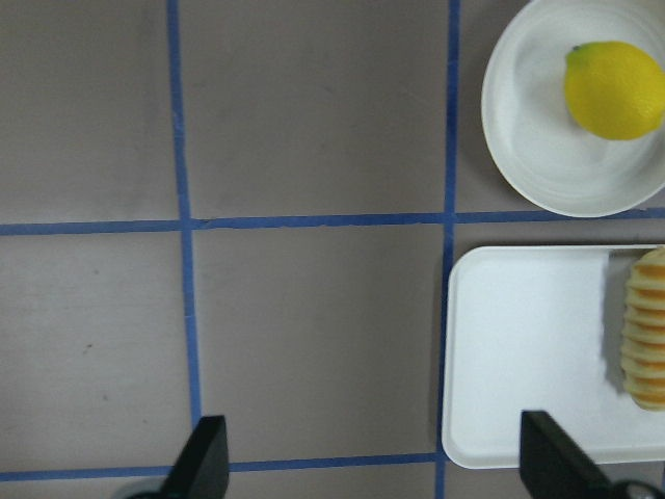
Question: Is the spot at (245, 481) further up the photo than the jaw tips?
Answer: No.

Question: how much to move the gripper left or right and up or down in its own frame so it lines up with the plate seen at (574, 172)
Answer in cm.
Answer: Move 20.6 cm right and 9.7 cm up.

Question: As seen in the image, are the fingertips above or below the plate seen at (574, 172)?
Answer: The fingertips appear below the plate seen at (574, 172) in the image.

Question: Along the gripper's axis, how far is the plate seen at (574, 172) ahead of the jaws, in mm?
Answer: Close to 295 mm.

